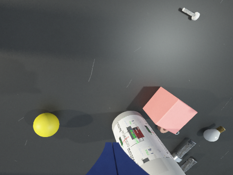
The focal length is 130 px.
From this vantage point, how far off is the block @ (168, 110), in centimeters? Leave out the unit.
20.7
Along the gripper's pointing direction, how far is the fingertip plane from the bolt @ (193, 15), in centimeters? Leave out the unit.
10.0
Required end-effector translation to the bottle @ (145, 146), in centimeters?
right: 5.1, down: 3.5, forward: 5.5
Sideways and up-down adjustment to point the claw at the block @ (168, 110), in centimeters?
right: 9.7, up: 0.7
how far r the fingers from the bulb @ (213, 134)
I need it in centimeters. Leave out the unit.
32.0
